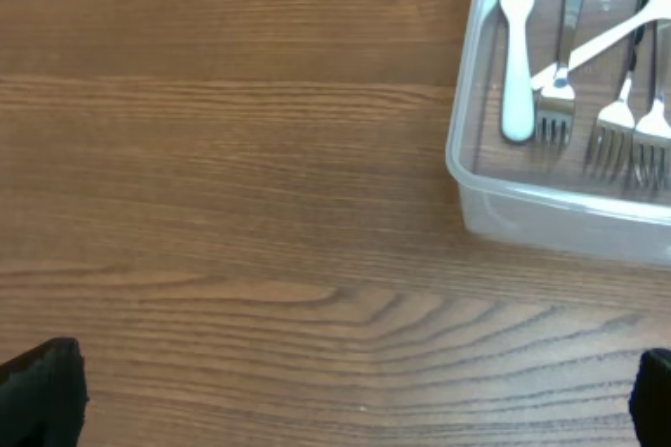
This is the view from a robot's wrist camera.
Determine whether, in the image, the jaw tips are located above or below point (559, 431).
Above.

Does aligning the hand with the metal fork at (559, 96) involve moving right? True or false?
True.

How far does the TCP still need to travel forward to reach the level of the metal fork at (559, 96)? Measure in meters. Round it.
0.31 m.

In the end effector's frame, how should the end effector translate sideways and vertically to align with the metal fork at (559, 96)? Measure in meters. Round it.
Right by 0.14 m / down by 0.06 m.

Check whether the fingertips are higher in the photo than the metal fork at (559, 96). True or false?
False.

